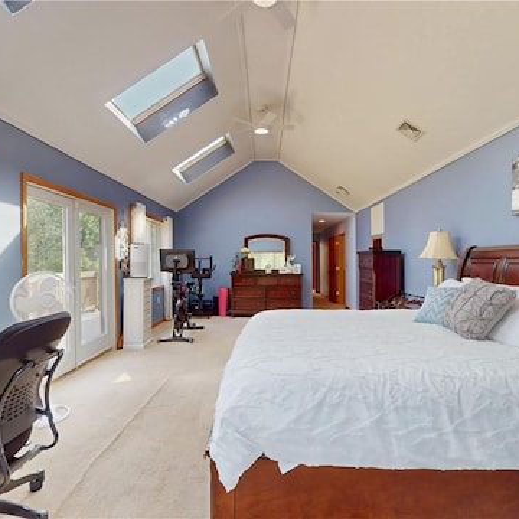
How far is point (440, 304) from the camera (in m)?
2.669
